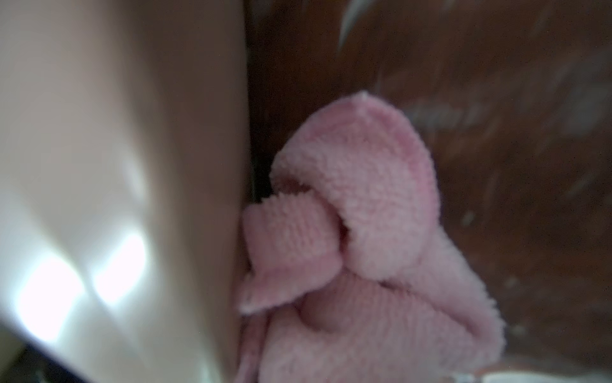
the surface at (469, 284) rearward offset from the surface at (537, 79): 23mm
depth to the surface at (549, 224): 46mm
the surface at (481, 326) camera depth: 60mm
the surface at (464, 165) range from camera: 51mm
